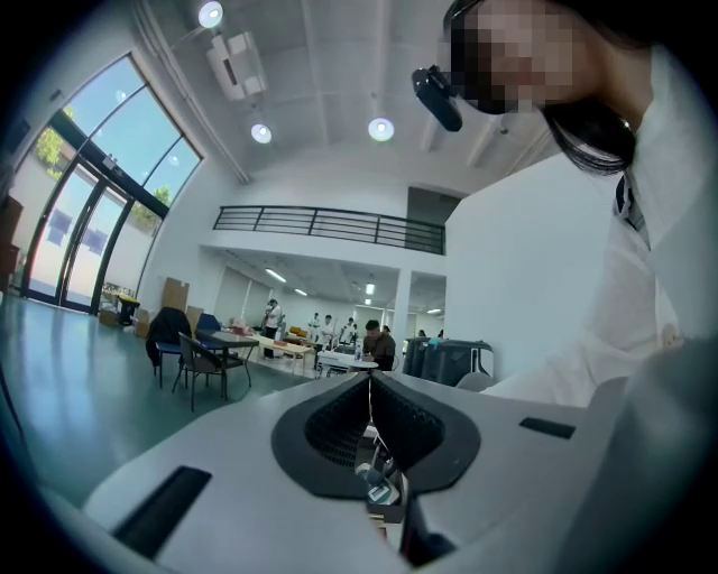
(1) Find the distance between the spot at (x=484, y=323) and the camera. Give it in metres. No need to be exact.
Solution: about 2.0 meters
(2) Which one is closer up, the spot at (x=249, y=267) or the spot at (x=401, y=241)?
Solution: the spot at (x=401, y=241)
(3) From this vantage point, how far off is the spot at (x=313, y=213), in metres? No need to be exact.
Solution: about 3.9 meters
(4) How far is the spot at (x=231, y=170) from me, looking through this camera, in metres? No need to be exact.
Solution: about 3.8 meters
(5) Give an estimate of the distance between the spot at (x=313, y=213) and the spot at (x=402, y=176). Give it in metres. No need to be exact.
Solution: about 2.6 meters
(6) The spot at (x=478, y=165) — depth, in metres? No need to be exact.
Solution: about 4.2 meters
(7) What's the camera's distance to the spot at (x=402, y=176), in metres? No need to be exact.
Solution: about 4.1 meters
